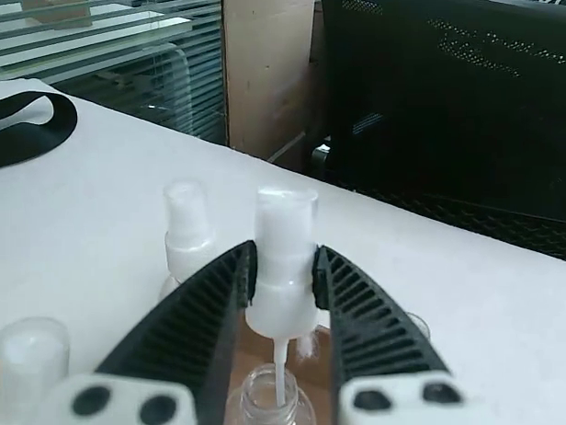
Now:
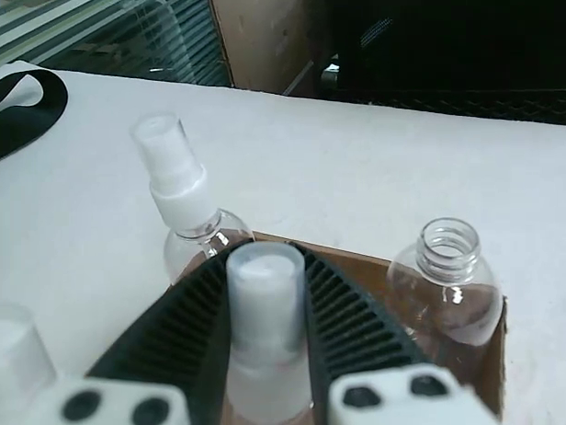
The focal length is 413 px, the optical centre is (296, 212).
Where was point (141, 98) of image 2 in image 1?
[146, 140]
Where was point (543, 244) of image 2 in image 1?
[483, 348]
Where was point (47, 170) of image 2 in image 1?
[43, 189]
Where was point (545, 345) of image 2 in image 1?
out of view
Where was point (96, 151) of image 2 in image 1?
[95, 180]
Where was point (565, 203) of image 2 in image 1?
[506, 315]
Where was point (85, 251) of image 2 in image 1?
[66, 275]
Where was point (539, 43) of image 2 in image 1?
[505, 170]
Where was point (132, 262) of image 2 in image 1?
[110, 294]
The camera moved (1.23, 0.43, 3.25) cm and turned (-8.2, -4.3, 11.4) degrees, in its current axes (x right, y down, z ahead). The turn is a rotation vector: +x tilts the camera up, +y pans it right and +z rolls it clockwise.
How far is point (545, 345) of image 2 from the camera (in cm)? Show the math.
Same point in image 1: out of view, so can't triangulate
Depth ≈ 22.8 cm
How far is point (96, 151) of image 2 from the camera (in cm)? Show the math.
Same point in image 1: (95, 180)
Lens distortion: small
With the camera's turn undone = (95, 180) rotated by (8.2, 4.3, -11.4) degrees = (121, 159)
Shift in x = 121 - 96 = 25 px
Pixels from centre = 121 - 296 = -175 px
Depth = (focal length × move right - pixels from centre × move ahead) / shift = (413 × 1.23 - (-175) × 3.25) / 25 = (507.99 - (-568.75)) / 25 = 1076.74 / 25 = 43.1 cm
